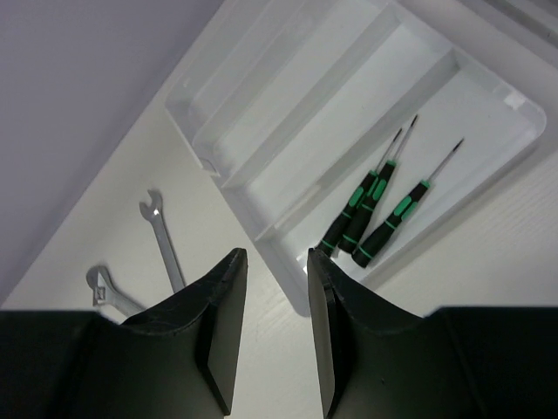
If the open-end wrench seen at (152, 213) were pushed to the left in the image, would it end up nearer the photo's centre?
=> no
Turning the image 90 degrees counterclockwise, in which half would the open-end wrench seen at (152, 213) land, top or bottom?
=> bottom
